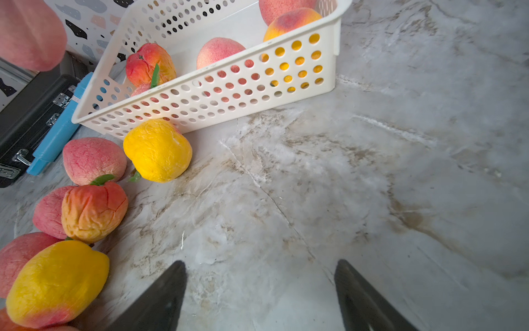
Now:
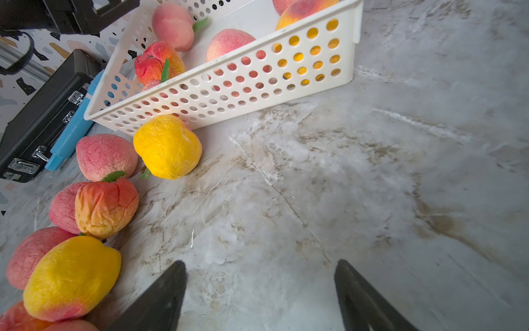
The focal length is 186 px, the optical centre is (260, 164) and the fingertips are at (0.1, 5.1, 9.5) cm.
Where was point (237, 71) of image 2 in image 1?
[226, 78]
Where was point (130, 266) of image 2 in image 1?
[119, 269]
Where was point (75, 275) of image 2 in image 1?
[61, 279]
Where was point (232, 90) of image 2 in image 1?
[222, 95]
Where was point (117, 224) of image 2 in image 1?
[105, 228]
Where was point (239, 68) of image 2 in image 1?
[229, 75]
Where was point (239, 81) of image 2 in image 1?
[228, 87]
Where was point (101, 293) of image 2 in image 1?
[88, 297]
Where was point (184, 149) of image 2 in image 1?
[175, 152]
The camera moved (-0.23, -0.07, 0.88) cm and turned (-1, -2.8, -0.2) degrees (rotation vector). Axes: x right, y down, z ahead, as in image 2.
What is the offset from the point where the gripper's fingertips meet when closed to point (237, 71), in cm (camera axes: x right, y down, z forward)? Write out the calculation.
Match in image 1: (226, 78)
Lens distortion: small
Corrected for the turn = (226, 78) rotated by (1, 2.8, 0.2) degrees = (235, 75)
Parallax in y = 75 - 71 = 4 px, too small to triangulate
Depth ≈ 17.5 cm
Right of the camera ≈ -2.2 cm
Down from the camera ≈ -8.1 cm
From the fingertips = (right, down, depth) - fingertips = (-2.2, -8.1, 17.5) - (0.1, 5.1, 9.5) = (-2.3, -13.2, 8.0) cm
Between the fingers? no
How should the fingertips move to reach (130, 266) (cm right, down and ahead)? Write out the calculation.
Match in image 1: (119, 269)
Lens distortion: small
Corrected for the turn = (119, 269) rotated by (1, 2.8, 0.2) degrees = (134, 261)
Parallax in y = 261 - 266 = -5 px, too small to triangulate
Depth ≈ 22.6 cm
Right of the camera ≈ -15.8 cm
Down from the camera ≈ 11.5 cm
From the fingertips = (right, down, depth) - fingertips = (-15.8, 11.5, 22.6) - (0.1, 5.1, 9.5) = (-15.9, 6.4, 13.1) cm
Between the fingers? no
